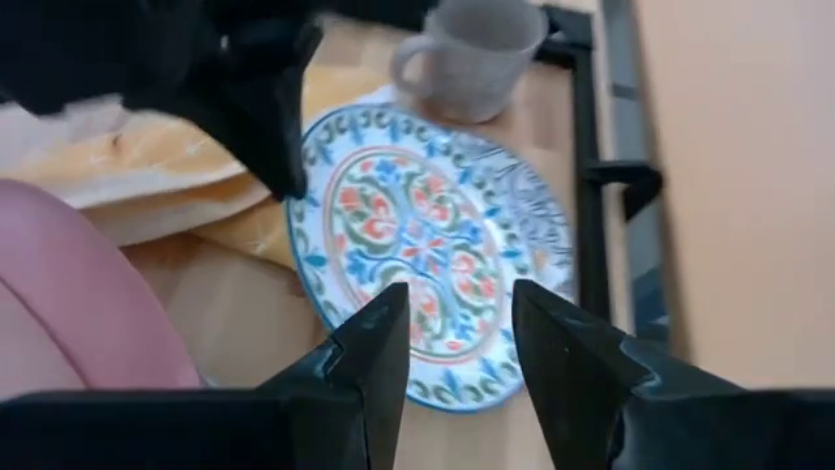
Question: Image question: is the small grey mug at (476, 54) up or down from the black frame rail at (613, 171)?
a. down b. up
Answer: b

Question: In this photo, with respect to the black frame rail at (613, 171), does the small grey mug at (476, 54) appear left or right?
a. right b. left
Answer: b

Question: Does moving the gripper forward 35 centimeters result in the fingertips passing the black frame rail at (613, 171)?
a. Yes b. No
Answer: a

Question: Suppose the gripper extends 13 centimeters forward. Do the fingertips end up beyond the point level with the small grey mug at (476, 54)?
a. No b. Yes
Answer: a

